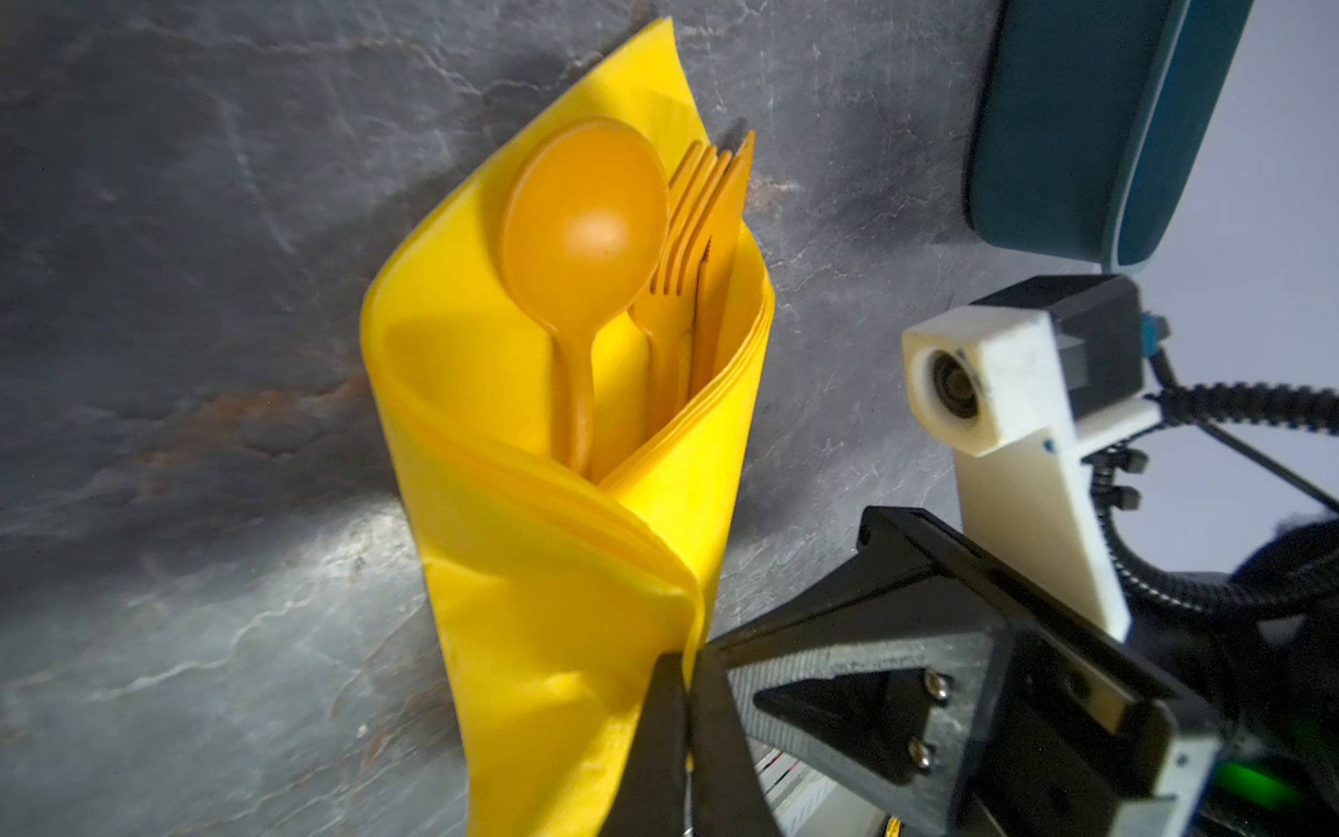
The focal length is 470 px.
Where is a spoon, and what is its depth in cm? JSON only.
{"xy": [588, 201], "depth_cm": 9.9}
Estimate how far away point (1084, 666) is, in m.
0.12
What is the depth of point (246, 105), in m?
0.07
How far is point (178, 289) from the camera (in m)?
0.08
